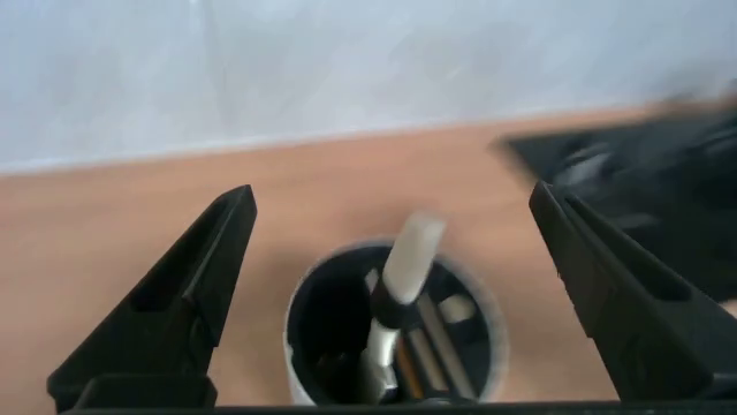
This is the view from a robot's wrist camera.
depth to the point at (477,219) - 513mm
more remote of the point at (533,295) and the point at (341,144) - The point at (341,144)
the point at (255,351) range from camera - 434mm
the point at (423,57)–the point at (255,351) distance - 479mm
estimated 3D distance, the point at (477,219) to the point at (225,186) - 397mm
